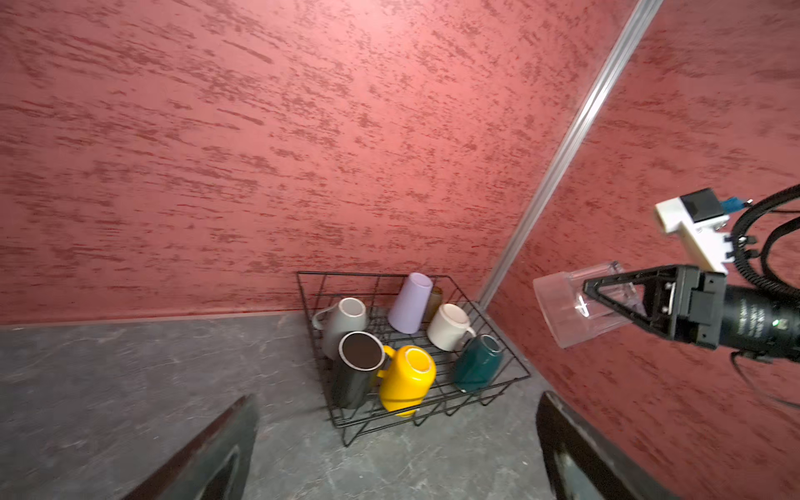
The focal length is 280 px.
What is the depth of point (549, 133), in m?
0.790
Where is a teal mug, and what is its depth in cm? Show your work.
Location: (476, 367)
Edge pixels: (461, 391), (494, 338)
Span in pixels = sqrt((494 - 461)^2 + (391 - 338)^2) = 62 px
Actual span ≈ 13.1 cm
Depth = focal length * actual span / span in pixels = 280 * 13.1 / 62 = 59.2 cm
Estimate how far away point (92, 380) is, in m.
0.420
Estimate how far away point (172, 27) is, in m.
0.367
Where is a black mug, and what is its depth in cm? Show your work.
Location: (362, 355)
Edge pixels: (334, 366), (376, 374)
Span in pixels = sqrt((376 - 334)^2 + (374 - 366)^2) = 43 px
Actual span ≈ 7.1 cm
Depth = focal length * actual span / span in pixels = 280 * 7.1 / 43 = 46.2 cm
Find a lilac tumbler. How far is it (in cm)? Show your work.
Location: (409, 306)
Edge pixels: (398, 330), (426, 276)
Span in pixels = sqrt((426 - 398)^2 + (330 - 276)^2) = 61 px
Actual span ≈ 14.6 cm
Depth = focal length * actual span / span in pixels = 280 * 14.6 / 61 = 67.0 cm
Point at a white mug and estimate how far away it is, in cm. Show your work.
Location: (448, 327)
Edge pixels: (430, 340), (467, 315)
Span in pixels = sqrt((467 - 430)^2 + (340 - 315)^2) = 45 px
Actual span ≈ 11.0 cm
Depth = focal length * actual span / span in pixels = 280 * 11.0 / 45 = 68.4 cm
